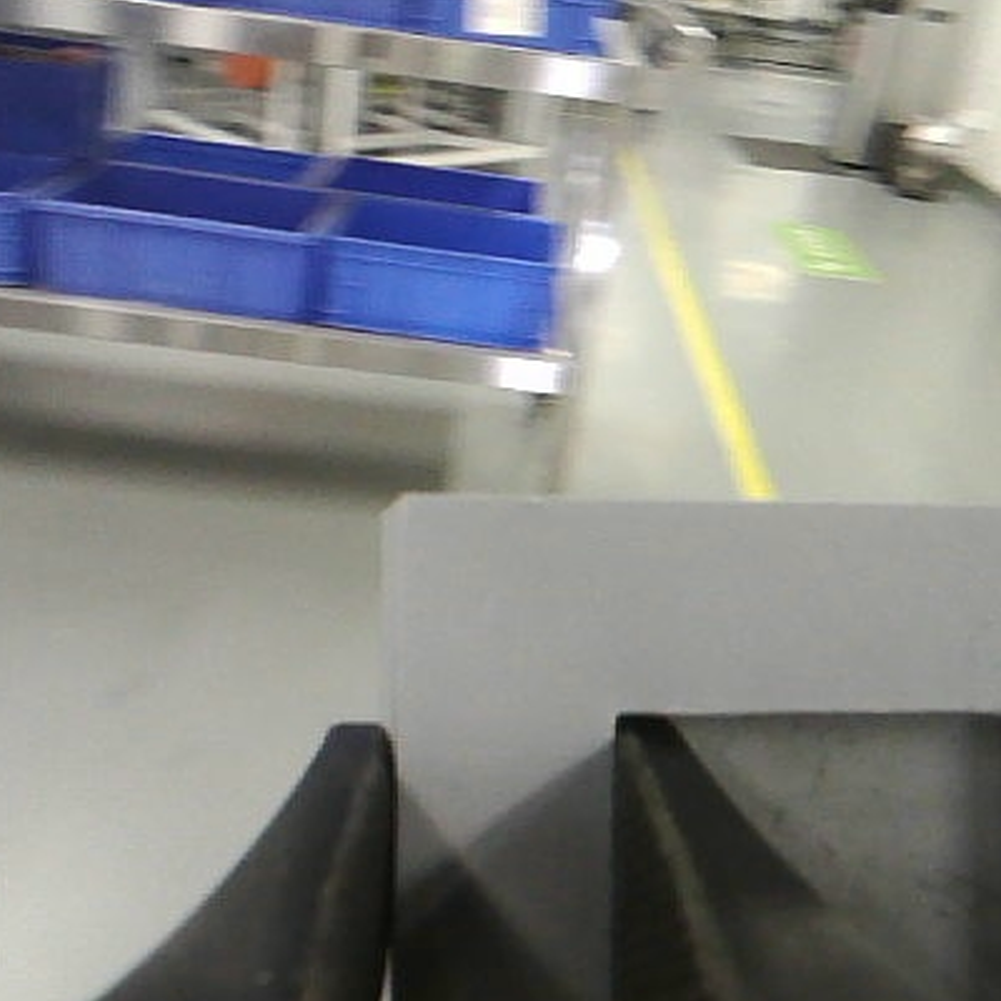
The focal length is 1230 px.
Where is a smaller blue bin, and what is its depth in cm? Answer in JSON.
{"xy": [424, 271], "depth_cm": 211.4}
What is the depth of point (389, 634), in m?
0.12
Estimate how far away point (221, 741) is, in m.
1.72
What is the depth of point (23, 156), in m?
2.36
